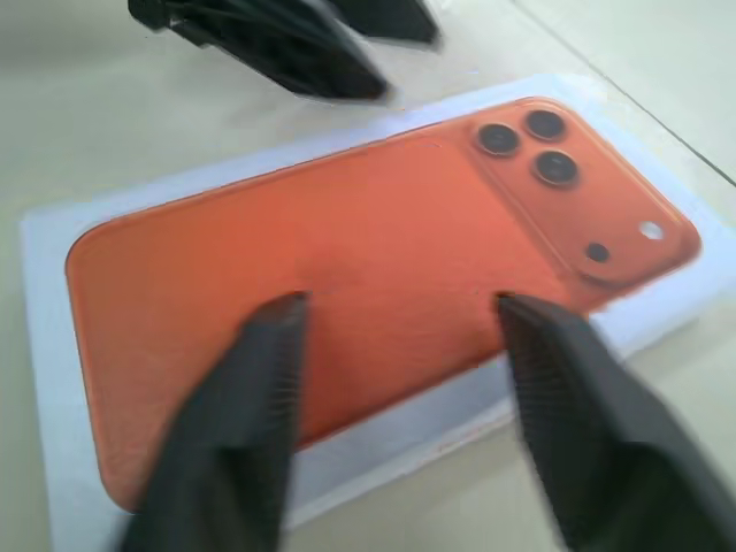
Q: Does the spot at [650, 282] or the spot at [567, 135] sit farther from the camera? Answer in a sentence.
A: Of the spot at [650, 282] and the spot at [567, 135], the more remote from the camera is the spot at [567, 135].
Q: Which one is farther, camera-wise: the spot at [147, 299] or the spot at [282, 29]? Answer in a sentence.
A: For the spot at [147, 299] versus the spot at [282, 29], the deeper object is the spot at [282, 29].
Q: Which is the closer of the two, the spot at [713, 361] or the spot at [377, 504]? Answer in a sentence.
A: Comparing how far the spot at [713, 361] and the spot at [377, 504] are from the camera, the nearer is the spot at [377, 504].
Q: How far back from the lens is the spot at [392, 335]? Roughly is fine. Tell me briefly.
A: The depth of the spot at [392, 335] is 4 in.
